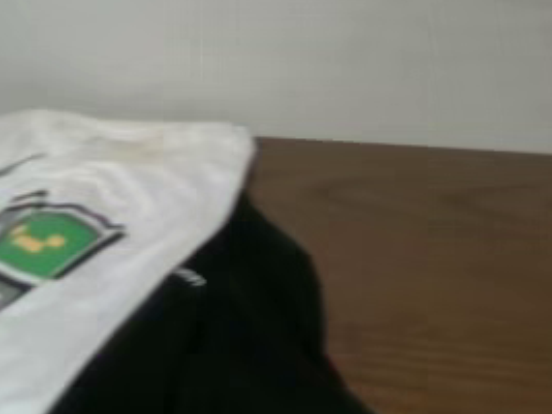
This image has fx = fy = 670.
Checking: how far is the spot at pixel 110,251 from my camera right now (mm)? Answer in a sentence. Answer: The spot at pixel 110,251 appears at a camera distance of 411 millimeters.
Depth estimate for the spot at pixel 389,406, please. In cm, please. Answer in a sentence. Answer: Measured from the camera, the spot at pixel 389,406 is 33.6 centimeters away.
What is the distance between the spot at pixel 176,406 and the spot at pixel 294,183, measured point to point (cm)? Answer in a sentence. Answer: The direct distance between the spot at pixel 176,406 and the spot at pixel 294,183 works out to 27.1 centimeters.
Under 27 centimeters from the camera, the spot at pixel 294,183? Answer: Nope
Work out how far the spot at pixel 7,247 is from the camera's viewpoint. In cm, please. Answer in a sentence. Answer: Measured from the camera, the spot at pixel 7,247 is 40.7 centimeters away.
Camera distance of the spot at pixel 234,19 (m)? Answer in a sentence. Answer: The spot at pixel 234,19 has a depth from the camera of 0.575 meters.
